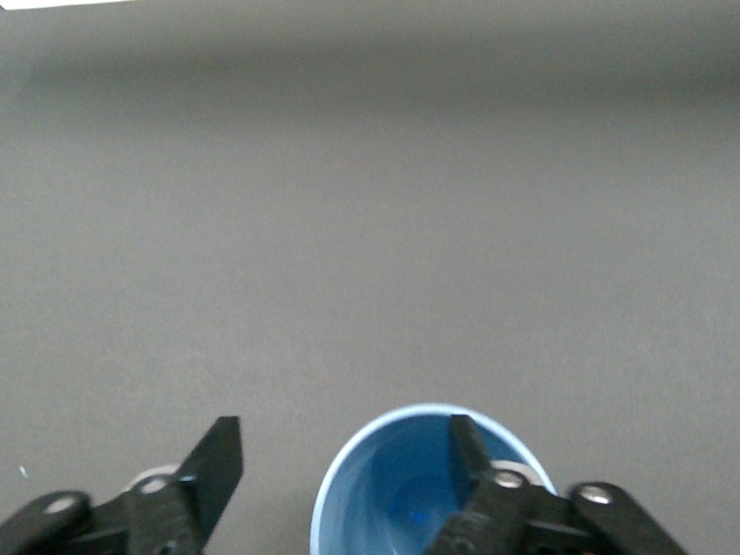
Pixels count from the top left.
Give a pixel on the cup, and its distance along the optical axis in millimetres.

(x=392, y=503), 221 millimeters

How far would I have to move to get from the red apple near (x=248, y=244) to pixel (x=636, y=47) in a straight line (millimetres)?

The camera can't see the red apple from here.

